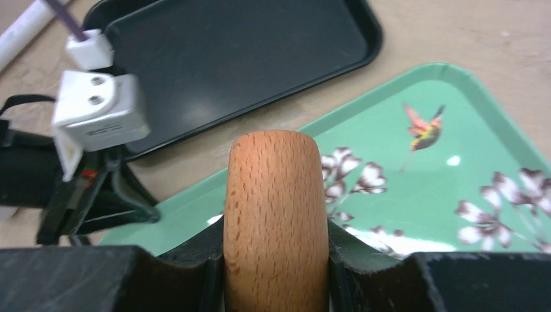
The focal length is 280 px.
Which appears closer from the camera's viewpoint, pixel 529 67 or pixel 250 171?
pixel 250 171

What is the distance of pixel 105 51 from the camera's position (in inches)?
6.99

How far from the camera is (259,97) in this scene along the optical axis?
0.33 m

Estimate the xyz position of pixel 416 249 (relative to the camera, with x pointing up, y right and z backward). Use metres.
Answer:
(-0.084, 0.127, -0.261)

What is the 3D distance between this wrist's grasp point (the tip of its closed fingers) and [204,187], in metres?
0.18

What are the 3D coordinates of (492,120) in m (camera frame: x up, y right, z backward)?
(0.038, 0.207, -0.272)

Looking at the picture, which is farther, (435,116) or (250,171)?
(435,116)

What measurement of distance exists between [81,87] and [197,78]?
0.19 meters

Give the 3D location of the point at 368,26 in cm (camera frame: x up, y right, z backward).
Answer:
(14.8, 9.8, -31.2)

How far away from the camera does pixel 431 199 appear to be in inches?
10.60

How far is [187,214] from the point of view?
307 mm

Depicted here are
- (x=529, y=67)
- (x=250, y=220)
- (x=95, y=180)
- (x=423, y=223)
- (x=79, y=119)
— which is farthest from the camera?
(x=529, y=67)

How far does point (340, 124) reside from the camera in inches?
11.94

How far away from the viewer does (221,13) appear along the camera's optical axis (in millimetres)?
369

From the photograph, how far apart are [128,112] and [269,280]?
0.449 feet

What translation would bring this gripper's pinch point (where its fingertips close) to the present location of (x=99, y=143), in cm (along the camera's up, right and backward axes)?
(3.6, -11.1, -2.5)

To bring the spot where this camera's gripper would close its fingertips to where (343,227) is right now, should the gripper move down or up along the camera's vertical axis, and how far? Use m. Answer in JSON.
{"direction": "down", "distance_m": 0.040}

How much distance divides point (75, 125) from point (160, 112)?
0.632 ft

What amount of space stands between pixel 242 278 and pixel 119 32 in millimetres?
434

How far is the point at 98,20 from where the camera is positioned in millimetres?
386

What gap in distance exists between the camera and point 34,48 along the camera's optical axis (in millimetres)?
413

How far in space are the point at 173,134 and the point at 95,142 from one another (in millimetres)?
162

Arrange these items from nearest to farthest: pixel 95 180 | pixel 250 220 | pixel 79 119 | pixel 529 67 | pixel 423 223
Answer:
pixel 250 220 → pixel 79 119 → pixel 95 180 → pixel 423 223 → pixel 529 67

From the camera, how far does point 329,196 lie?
11.26 inches

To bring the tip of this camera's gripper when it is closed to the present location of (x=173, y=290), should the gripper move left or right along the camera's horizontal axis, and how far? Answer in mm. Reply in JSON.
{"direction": "left", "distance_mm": 16}

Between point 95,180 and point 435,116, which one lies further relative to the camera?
point 435,116

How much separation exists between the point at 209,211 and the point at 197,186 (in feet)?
0.10
